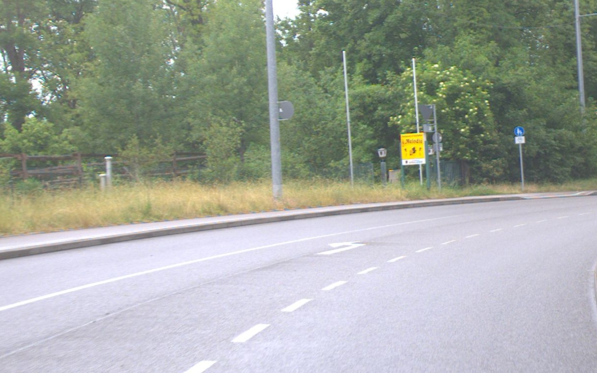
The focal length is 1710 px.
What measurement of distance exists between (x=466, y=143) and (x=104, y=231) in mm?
44819

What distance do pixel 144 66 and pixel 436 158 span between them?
46.9 ft

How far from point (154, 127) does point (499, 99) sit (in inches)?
896

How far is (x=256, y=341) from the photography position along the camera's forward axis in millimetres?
14580

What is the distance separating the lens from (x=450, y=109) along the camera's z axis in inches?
2966

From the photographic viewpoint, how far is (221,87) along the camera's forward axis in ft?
193

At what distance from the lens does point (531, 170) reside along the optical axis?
79.0 meters

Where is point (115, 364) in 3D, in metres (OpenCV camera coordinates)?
(-1.35, 1.31, 12.71)

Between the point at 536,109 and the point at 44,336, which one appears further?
the point at 536,109

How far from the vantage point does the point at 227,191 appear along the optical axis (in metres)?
50.0

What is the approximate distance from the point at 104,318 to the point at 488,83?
201 feet

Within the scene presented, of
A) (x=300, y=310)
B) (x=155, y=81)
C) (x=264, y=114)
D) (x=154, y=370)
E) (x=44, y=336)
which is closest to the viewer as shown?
(x=154, y=370)

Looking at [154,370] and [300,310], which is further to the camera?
[300,310]

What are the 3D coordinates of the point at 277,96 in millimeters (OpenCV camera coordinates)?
(-788, -3313, 63354)

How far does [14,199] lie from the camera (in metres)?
41.5

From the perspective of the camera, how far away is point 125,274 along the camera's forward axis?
22369 millimetres

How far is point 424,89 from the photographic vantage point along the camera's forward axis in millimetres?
78233

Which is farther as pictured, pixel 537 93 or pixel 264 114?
pixel 537 93

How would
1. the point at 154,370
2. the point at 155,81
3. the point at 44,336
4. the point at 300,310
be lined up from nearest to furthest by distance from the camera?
the point at 154,370 → the point at 44,336 → the point at 300,310 → the point at 155,81

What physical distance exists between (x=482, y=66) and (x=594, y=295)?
5743cm

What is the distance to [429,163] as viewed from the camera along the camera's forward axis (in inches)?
3020

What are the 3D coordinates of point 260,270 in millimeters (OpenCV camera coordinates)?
(-519, 1141, 23405)

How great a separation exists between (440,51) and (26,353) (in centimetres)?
6593
